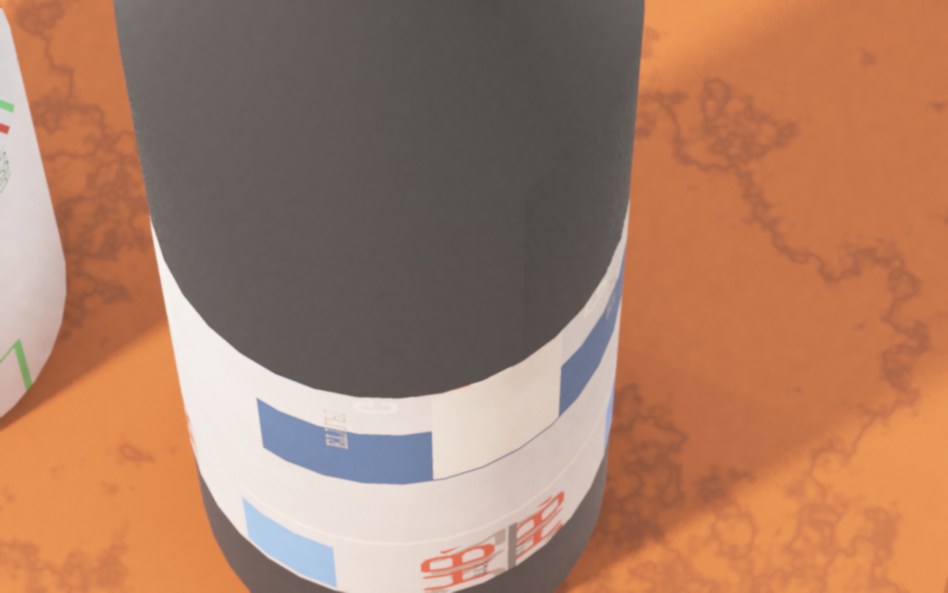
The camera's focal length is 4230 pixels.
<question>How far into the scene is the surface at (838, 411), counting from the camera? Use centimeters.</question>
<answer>Its depth is about 91.6 cm.</answer>
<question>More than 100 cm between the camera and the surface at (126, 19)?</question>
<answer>no</answer>
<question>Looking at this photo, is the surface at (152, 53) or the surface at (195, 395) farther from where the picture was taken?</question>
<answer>Probably the surface at (195, 395).</answer>
